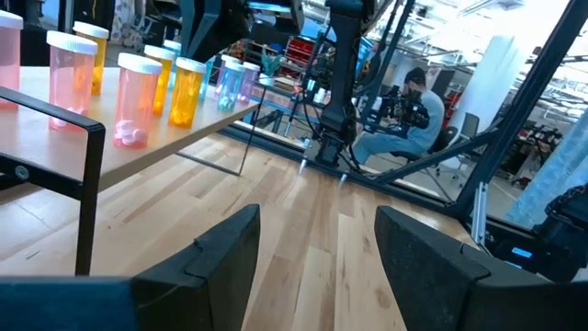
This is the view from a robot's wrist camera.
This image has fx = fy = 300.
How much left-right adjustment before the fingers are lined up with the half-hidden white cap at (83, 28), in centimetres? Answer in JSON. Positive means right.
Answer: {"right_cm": -20.8}
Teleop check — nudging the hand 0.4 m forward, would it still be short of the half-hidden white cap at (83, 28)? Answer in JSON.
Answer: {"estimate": false}
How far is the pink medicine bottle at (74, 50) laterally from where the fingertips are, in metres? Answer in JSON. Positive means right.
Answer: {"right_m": -0.152}
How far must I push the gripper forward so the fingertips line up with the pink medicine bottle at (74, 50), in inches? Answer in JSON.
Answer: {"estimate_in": 4.2}
